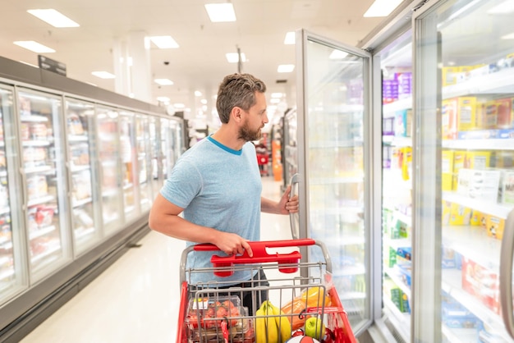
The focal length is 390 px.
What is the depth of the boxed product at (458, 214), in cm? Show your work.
Edge pixels: (458, 204), (458, 225)
True size: about 12.2 cm
Apparent size = 225 - 204 = 21 px
Depth = focal length * true size / apparent size = 390 * 12.2 / 21 = 226.6 cm
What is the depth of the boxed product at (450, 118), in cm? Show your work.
Edge pixels: (449, 99), (449, 139)
True size: about 21.5 cm
Apparent size = 139 - 99 = 40 px
Depth = focal length * true size / apparent size = 390 * 21.5 / 40 = 209.6 cm
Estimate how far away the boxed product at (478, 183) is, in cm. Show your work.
Edge pixels: (457, 185), (499, 185)
True size: about 20.1 cm
Apparent size = 499 - 457 = 42 px
Depth = focal length * true size / apparent size = 390 * 20.1 / 42 = 186.6 cm
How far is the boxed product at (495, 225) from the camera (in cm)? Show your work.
Edge pixels: (495, 216), (495, 237)
True size: about 11.2 cm
Apparent size = 237 - 216 = 21 px
Depth = focal length * true size / apparent size = 390 * 11.2 / 21 = 208.0 cm
